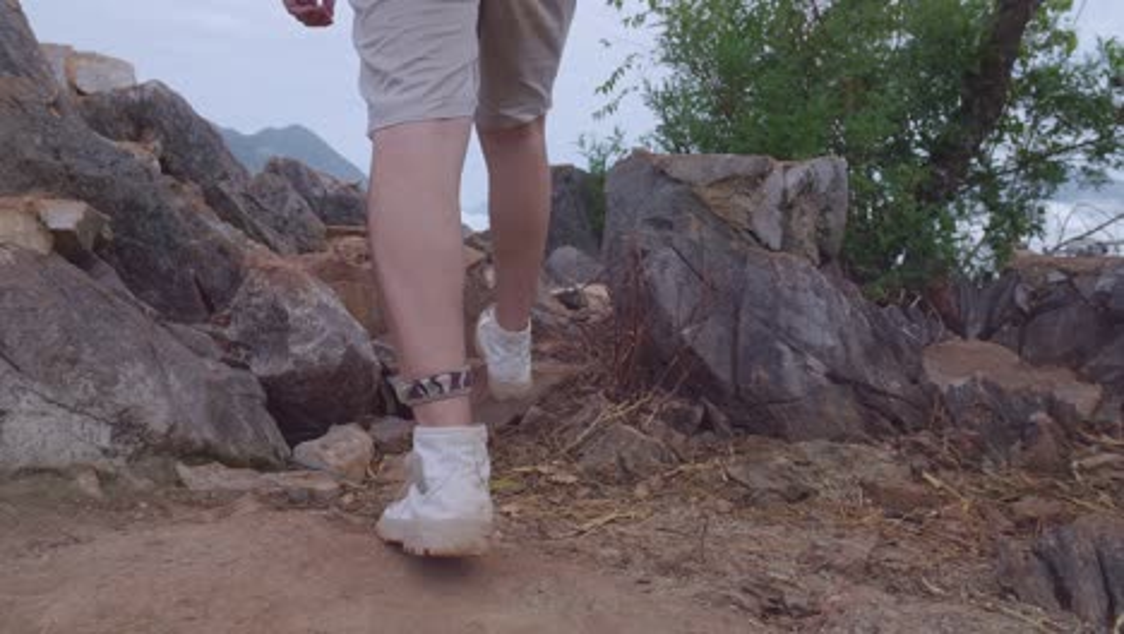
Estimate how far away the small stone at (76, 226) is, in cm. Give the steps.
Edge pixels: (40, 220), (108, 220)
Physical size ≈ 17.6 cm
Size in the image = 108 - 40 = 68 px
Focal length ≈ 1260 px
Distance from the camera = focal length · physical size / size in the image = 1260 · 17.6 / 68 = 326.1 cm
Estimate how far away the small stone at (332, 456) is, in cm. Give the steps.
Edge pixels: (291, 453), (374, 453)
Physical size ≈ 20.1 cm
Size in the image = 374 - 291 = 83 px
Distance from the camera = focal length · physical size / size in the image = 1260 · 20.1 / 83 = 305.1 cm
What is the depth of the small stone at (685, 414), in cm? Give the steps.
Edge pixels: (659, 415), (705, 415)
Physical size ≈ 12.1 cm
Size in the image = 705 - 659 = 46 px
Distance from the camera = focal length · physical size / size in the image = 1260 · 12.1 / 46 = 331.4 cm
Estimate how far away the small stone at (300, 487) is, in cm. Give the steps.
Edge pixels: (268, 490), (342, 489)
Physical size ≈ 16.0 cm
Size in the image = √((342 - 268)² + (490 - 489)²) = 74 px
Distance from the camera = focal length · physical size / size in the image = 1260 · 16.0 / 74 = 272.4 cm
